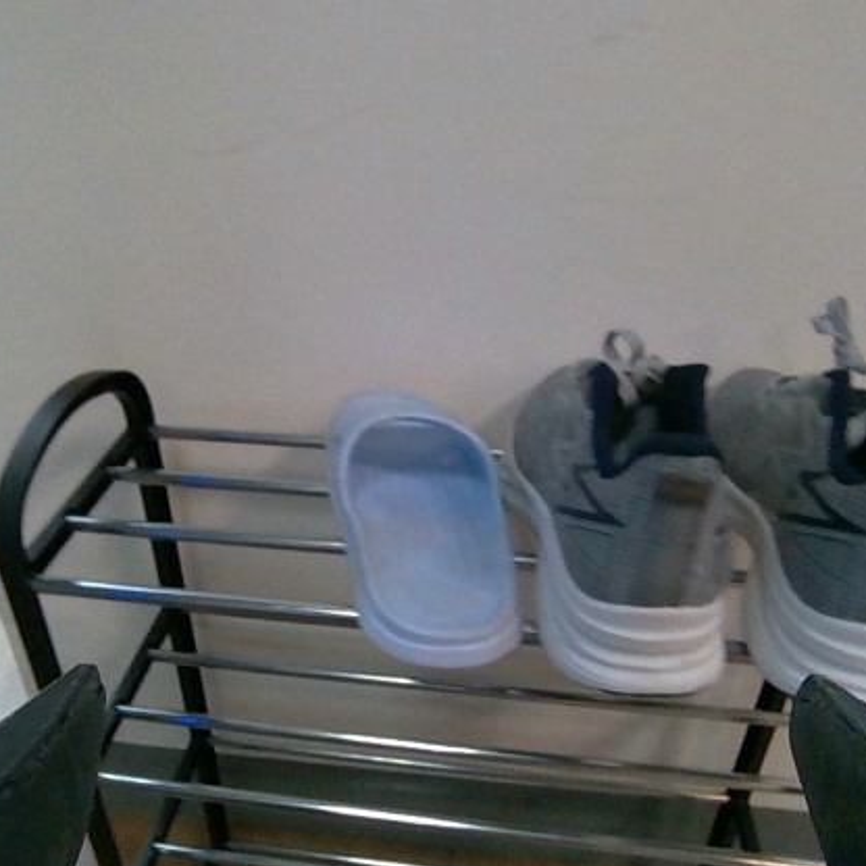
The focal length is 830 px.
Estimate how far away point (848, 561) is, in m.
0.330
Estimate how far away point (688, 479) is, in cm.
33.2
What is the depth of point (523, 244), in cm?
52.1
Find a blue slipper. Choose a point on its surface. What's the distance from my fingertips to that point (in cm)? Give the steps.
Where the fingertips would meet: pixel (446, 695), depth ≈ 10.0 cm
Blue slipper: pixel (427, 531), depth ≈ 43.8 cm
Ahead = object depth − fingertip depth = 43.8 − 10.0 = 33.8 cm
Right of the fingertips ≈ 1.6 cm
Down from the fingertips ≈ -1.1 cm
Distance = √(ahead² + right² + down²) = √(33.8² + 1.6² + (-1.1)²) = 33.9 cm
